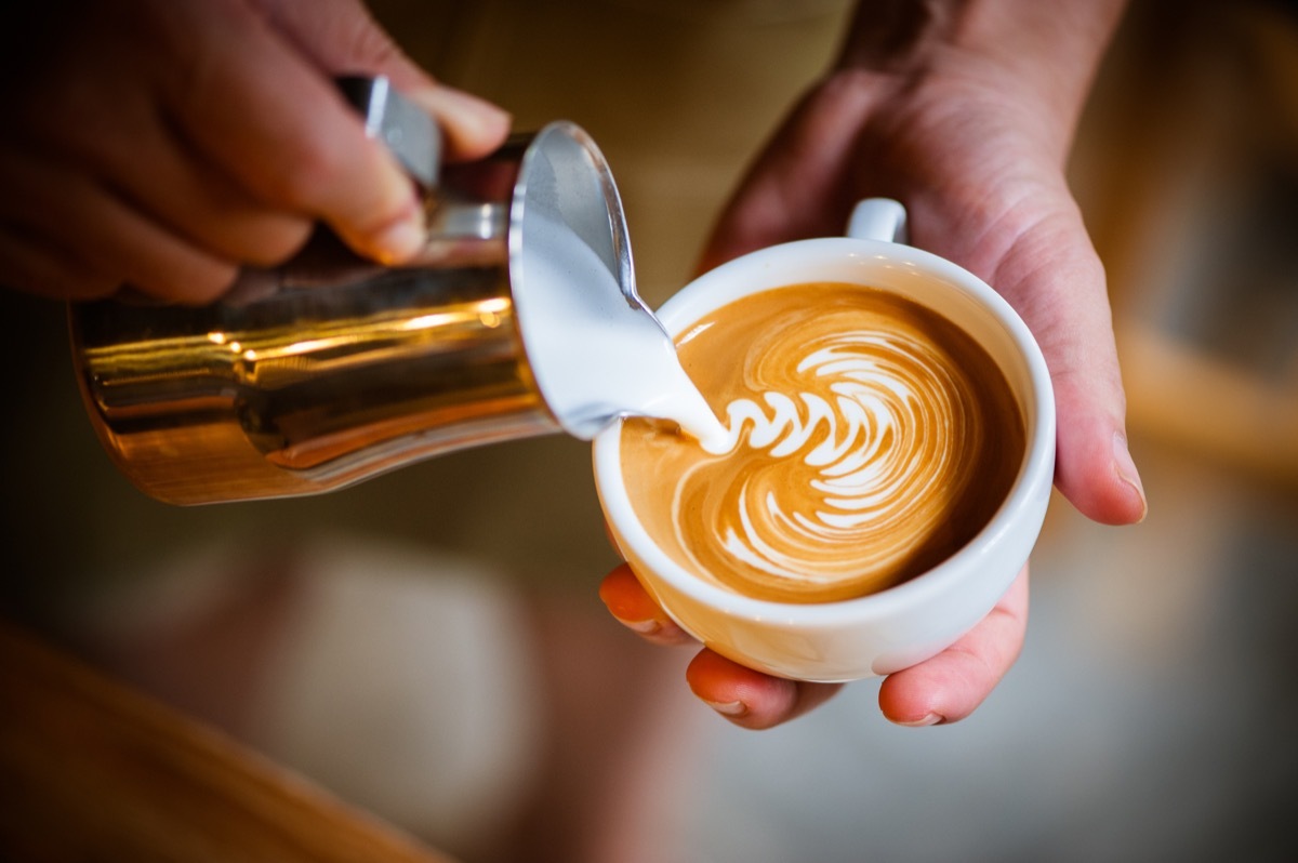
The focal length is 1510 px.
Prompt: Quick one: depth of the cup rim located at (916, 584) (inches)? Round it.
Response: I'd estimate 12 inches.

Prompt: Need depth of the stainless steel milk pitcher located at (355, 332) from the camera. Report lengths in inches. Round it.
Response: Roughly 12 inches.

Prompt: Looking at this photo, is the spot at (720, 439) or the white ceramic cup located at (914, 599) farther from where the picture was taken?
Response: I'd go with the spot at (720, 439).

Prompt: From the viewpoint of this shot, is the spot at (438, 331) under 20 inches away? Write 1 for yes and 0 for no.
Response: 1

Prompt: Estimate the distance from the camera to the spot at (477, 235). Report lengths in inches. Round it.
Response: 12 inches from the camera.

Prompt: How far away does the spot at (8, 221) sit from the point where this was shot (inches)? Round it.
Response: It's 12 inches away.

